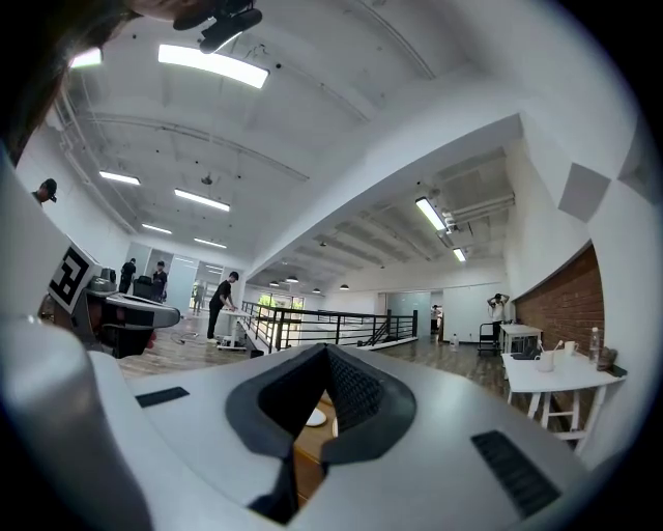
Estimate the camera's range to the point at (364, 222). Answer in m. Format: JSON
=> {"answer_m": 4.401}
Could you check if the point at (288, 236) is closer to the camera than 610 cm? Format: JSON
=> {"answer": true}
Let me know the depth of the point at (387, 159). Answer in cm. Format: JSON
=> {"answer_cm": 117.0}
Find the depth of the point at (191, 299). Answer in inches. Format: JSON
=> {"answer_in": 195.3}
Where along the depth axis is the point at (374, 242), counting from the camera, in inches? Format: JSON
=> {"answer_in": 212.2}
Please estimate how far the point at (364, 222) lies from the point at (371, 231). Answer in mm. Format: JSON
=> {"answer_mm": 631}
